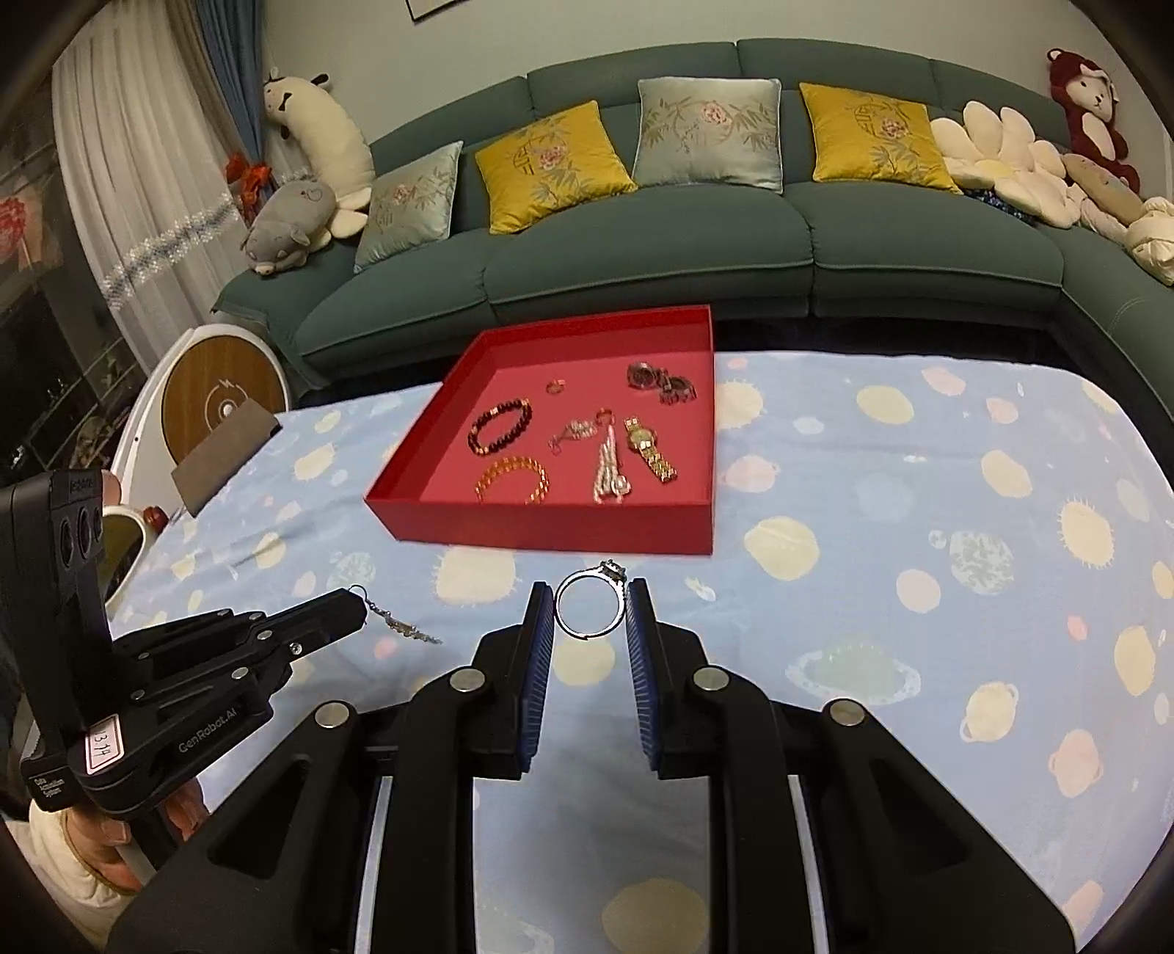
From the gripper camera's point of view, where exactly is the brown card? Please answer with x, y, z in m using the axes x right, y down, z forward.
(-0.540, -0.081, 0.574)
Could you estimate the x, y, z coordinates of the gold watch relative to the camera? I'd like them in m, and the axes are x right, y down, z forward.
(0.041, -0.028, 0.338)
